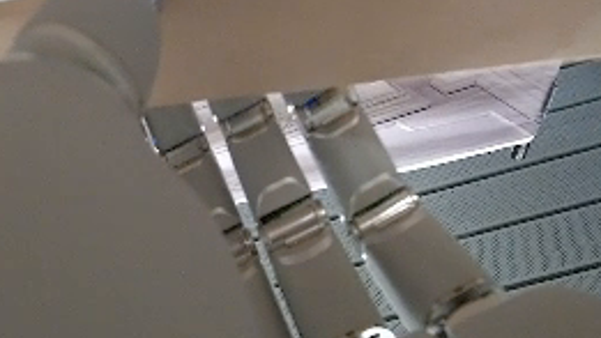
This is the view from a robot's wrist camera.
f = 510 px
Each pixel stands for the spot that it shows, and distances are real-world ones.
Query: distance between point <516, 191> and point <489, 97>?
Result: 1.091 metres
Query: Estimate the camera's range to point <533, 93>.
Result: 0.891 metres
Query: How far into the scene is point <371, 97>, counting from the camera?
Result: 0.810 metres
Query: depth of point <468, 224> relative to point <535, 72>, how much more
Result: 0.912 metres
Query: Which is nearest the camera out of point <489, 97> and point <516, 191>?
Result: point <489, 97>
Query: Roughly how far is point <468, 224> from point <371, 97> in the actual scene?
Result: 1.090 metres
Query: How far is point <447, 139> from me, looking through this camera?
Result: 0.895 metres
